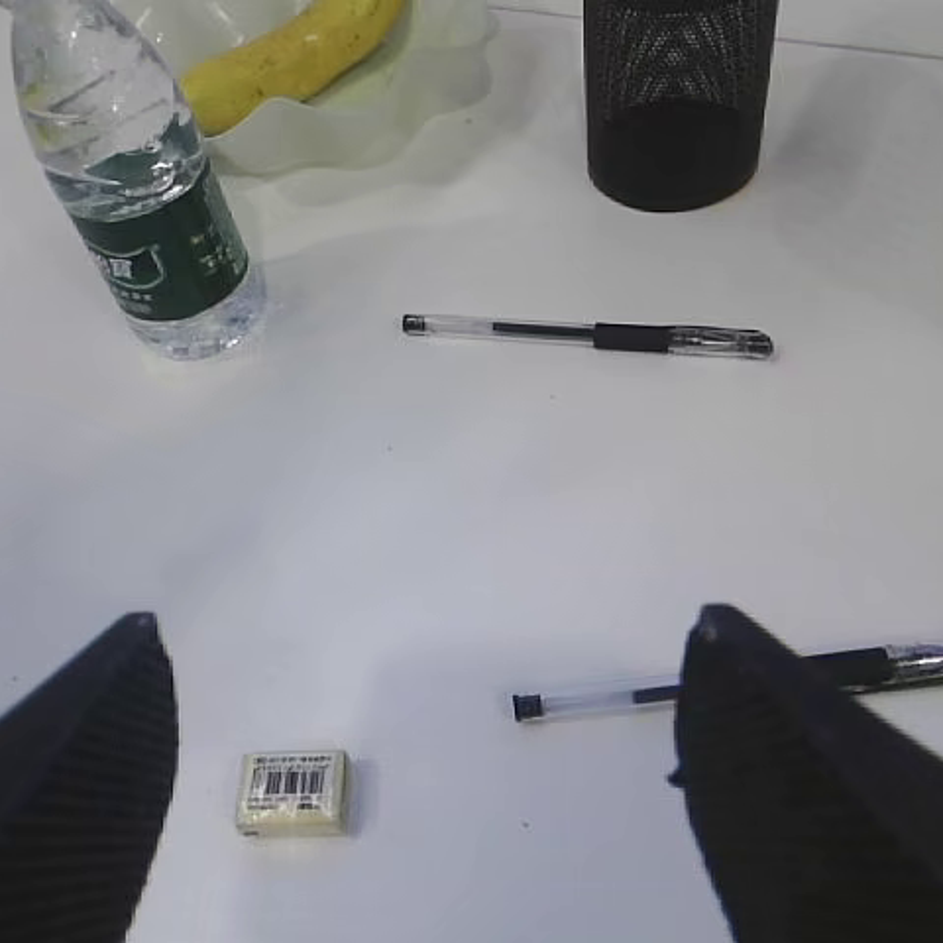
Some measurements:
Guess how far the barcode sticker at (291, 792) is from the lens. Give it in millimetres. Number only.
287
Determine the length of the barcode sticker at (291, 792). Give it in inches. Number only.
1.3
